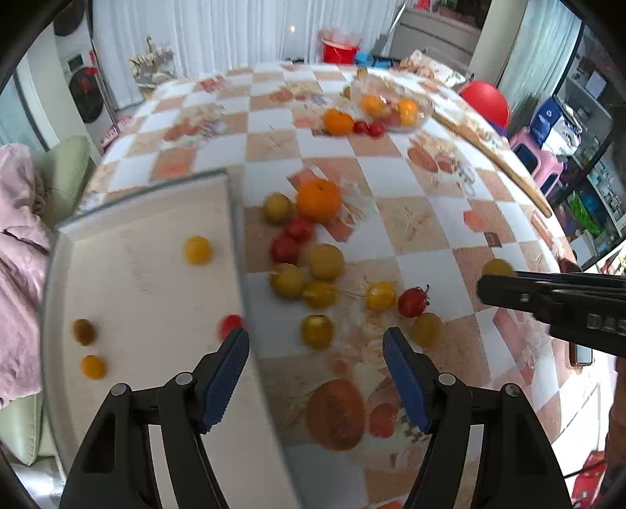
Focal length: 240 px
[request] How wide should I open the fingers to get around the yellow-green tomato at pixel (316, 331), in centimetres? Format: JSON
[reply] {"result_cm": 2.3}
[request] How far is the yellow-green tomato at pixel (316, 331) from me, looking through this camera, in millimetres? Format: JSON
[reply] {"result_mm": 156}
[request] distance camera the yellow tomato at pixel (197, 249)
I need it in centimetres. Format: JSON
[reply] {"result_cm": 16.7}
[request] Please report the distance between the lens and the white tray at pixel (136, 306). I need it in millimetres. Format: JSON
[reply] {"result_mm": 155}
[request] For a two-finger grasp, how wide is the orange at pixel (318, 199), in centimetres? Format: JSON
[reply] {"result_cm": 3.9}
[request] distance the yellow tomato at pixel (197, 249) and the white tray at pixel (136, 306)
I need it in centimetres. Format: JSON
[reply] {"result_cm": 7.2}
